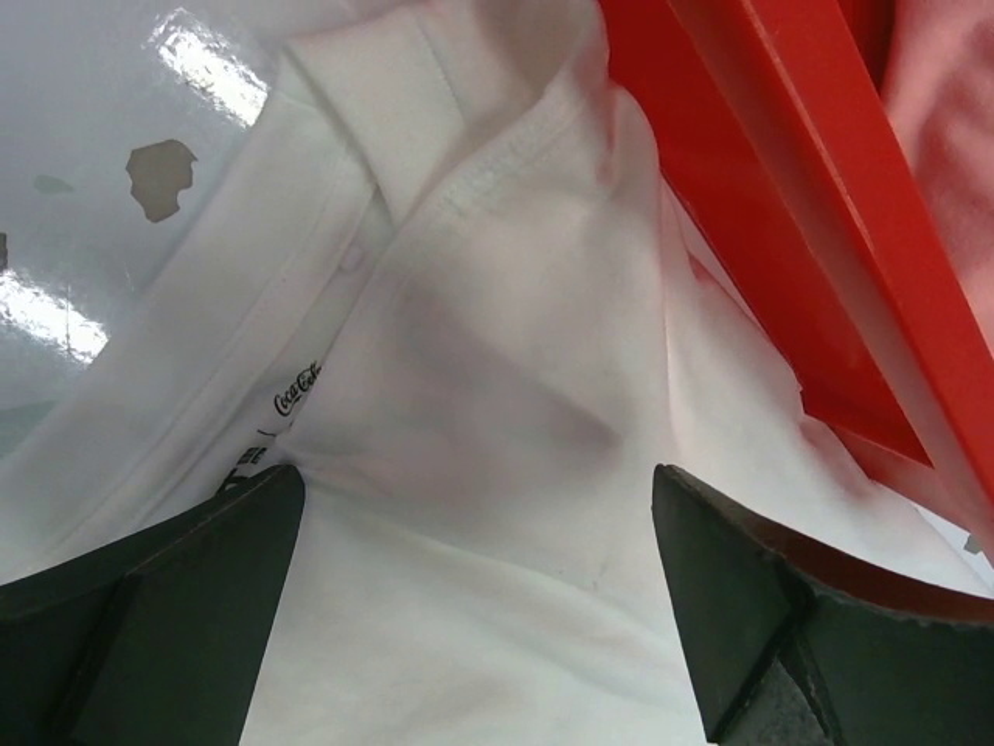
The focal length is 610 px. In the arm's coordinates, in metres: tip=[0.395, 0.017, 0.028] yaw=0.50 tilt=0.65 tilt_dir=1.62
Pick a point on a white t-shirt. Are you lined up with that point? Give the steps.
White t-shirt: at (432, 272)
Where the gripper would land if lowered vertically: (465, 466)
Error right in the picture ~ -0.008 m
Error up in the picture ~ 0.049 m
Picture right, in the arm's axes = (cos(yaw), sin(yaw)) = (cos(0.50), sin(0.50)) = (0.878, 0.479)
Picture up, in the arm's axes = (-sin(yaw), cos(yaw)) = (-0.479, 0.878)
Move = error right * picture right + error up * picture up = -0.008 * (0.878, 0.479) + 0.049 * (-0.479, 0.878) = (-0.030, 0.039) m
Goal = tip + move = (0.395, 0.017) + (-0.030, 0.039) = (0.365, 0.056) m
Distance to move = sqrt((-0.030)**2 + 0.039**2) = 0.049 m
Lined up (within 0.02 m)? 0.049 >= 0.02, so no
